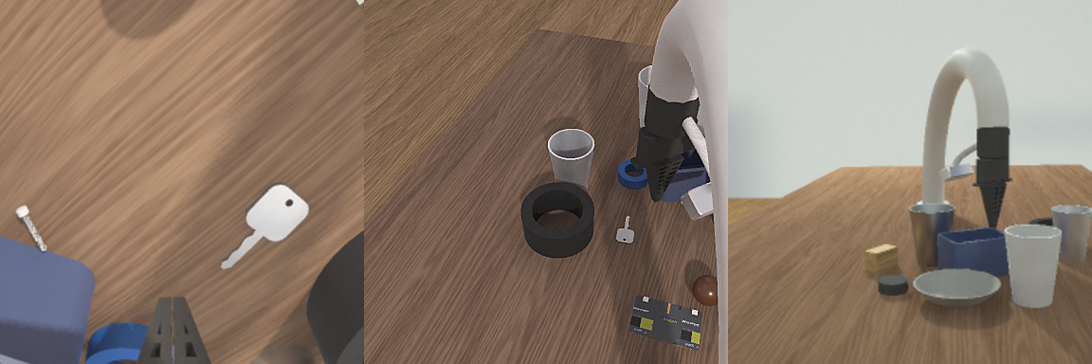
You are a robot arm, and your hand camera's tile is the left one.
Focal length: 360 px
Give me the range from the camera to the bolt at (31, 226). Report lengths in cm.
15.7 centimeters.
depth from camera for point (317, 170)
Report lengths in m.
0.155 meters.
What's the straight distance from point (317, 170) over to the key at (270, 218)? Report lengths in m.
0.031 meters.
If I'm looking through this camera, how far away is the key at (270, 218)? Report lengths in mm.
162 millimeters.
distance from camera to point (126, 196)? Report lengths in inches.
6.2 inches.
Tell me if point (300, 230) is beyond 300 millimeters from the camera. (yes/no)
No.
